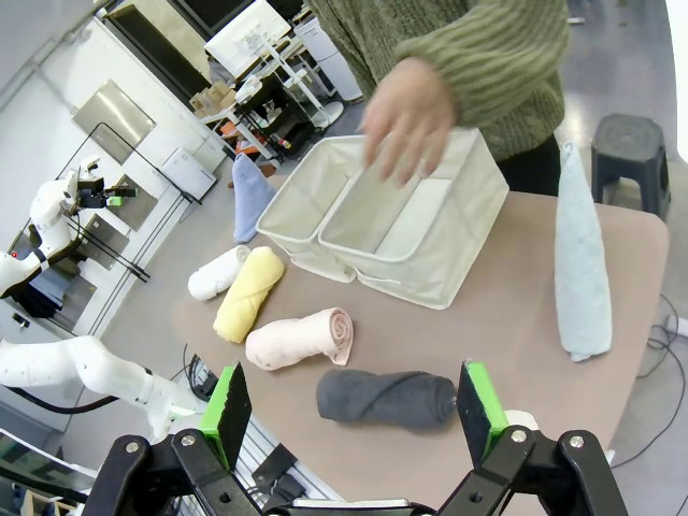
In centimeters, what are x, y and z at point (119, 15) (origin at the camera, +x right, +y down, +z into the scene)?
(-237.4, -265.2, 301.1)

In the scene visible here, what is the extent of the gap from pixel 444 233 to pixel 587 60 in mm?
2408

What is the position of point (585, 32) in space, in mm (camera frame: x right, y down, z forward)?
(1764, -1720, 2106)

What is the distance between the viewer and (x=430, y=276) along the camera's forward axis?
22.34 inches

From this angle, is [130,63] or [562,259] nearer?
[562,259]

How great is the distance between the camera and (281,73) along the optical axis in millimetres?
3192

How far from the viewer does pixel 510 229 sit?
2.050ft

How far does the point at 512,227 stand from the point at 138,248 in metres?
4.331

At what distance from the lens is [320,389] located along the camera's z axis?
0.567 metres

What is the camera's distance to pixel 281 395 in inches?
28.16

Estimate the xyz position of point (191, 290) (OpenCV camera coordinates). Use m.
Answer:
(-0.425, 0.066, 1.030)

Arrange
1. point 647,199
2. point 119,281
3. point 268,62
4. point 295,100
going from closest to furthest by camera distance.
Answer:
1. point 647,199
2. point 268,62
3. point 295,100
4. point 119,281

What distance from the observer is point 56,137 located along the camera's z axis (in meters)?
3.157

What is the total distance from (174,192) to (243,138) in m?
1.317

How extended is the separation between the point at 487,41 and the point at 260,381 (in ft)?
2.343

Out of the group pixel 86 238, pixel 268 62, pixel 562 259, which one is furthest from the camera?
pixel 86 238

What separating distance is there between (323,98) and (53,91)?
291.9cm

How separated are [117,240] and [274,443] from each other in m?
3.933

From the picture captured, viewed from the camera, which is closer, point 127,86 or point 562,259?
point 562,259

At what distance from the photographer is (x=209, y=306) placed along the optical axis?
105.0cm

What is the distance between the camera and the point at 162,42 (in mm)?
3410

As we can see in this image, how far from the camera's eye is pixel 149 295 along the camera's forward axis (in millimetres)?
3633
